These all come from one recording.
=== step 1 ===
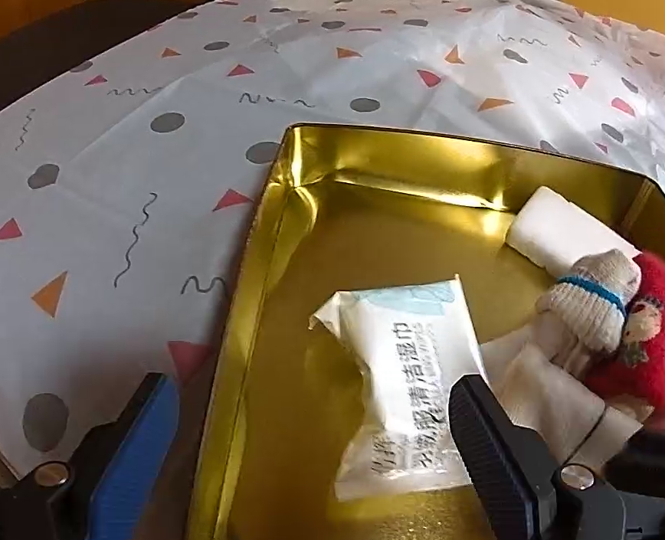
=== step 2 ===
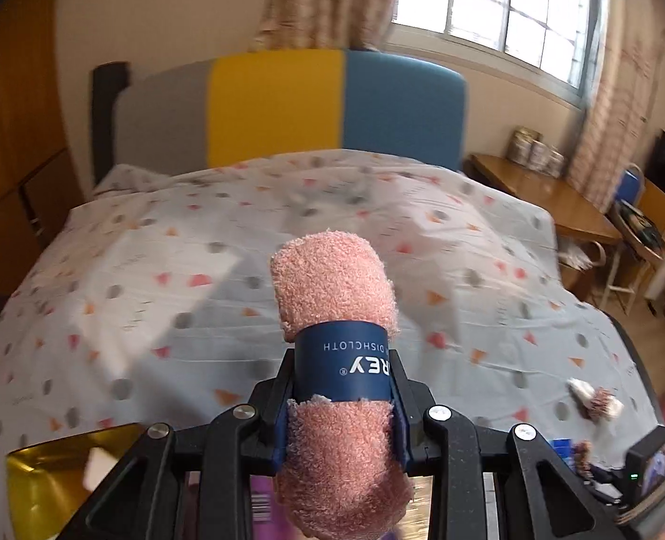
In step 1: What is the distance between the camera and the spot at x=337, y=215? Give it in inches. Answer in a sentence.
That's 12.3 inches.

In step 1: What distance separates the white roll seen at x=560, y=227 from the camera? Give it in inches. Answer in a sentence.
It's about 11.0 inches away.

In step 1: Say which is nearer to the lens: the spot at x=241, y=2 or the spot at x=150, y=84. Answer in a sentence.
It's the spot at x=150, y=84.

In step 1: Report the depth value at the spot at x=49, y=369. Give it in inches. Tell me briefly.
Roughly 8.6 inches from the viewpoint.

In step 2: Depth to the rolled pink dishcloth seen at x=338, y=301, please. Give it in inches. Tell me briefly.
4.0 inches.

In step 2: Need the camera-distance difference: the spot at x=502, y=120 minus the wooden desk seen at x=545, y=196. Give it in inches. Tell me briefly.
Looks like 6.3 inches.

